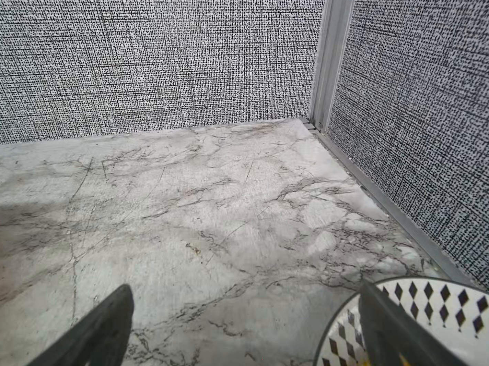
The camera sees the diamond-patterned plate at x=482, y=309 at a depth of 171 mm.
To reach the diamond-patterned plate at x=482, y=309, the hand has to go right.
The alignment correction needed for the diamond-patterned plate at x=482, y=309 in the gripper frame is 173 mm right and 77 mm down.
